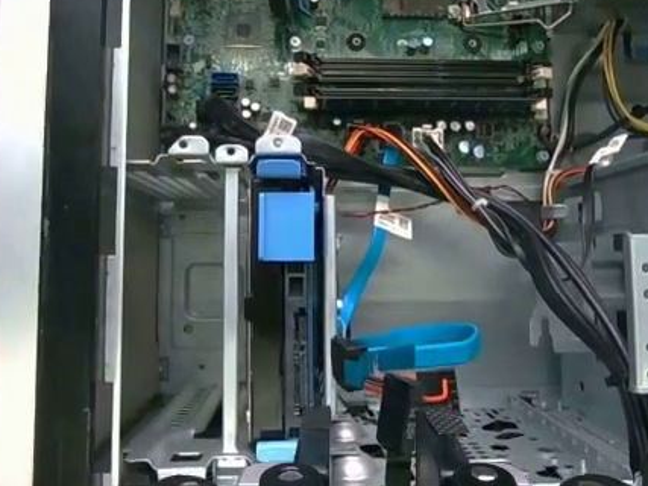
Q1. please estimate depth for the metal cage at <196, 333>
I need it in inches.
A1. Roughly 15.0 inches.

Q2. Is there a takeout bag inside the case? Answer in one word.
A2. No

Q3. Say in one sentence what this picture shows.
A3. It shows the inside of an open desktop computer case, with a circuit board, cables and a metal drive bay.

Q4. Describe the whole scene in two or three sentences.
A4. The view looks into an open metal computer case with a green circuit board along the top and black memory slots on it. On the left is a metal drive bay holding a part with blue plastic pieces, and a flat blue cable loops beside it. Bundled black wires run down the right side, and dark gripper parts show along the bottom edge.

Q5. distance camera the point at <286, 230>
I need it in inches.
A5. Roughly 9.1 inches.

